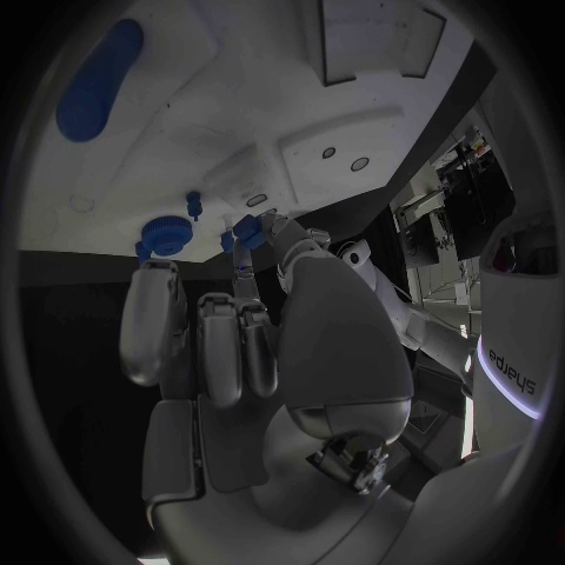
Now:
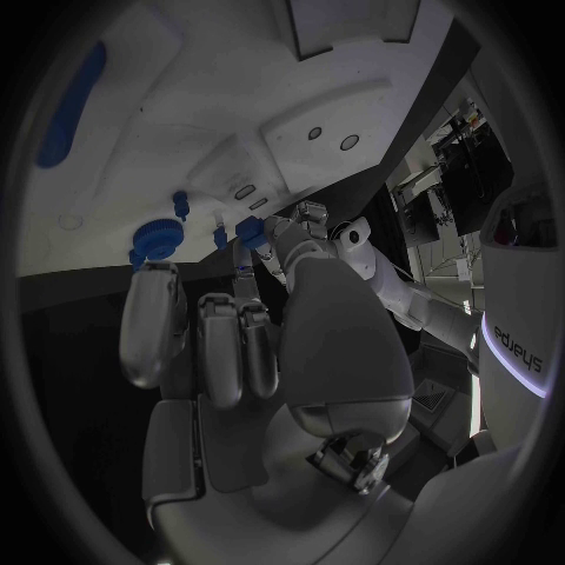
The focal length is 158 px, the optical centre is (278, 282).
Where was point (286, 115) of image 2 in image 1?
[304, 133]
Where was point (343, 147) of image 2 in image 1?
[353, 168]
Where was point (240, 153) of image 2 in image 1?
[257, 163]
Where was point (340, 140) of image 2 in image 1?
[351, 161]
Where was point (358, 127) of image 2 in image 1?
[369, 150]
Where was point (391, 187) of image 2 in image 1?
[394, 208]
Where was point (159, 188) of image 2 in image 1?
[175, 186]
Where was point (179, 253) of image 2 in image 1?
[185, 252]
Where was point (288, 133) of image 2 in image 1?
[304, 150]
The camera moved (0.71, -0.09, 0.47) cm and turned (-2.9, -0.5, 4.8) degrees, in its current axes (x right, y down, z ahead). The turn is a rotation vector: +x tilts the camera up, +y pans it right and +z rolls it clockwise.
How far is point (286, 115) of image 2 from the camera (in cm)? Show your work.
In image 1: (304, 133)
Lens distortion: small
Corrected for the turn = (304, 133) rotated by (2.9, 0.5, -4.8) degrees = (293, 115)
Disparity in x = 293 − 286 = 7 px, too small to triangulate
Depth ≈ 9.2 cm
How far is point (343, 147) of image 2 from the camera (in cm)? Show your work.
In image 1: (353, 168)
Lens distortion: too large to triangulate
Depth ≈ 13.9 cm
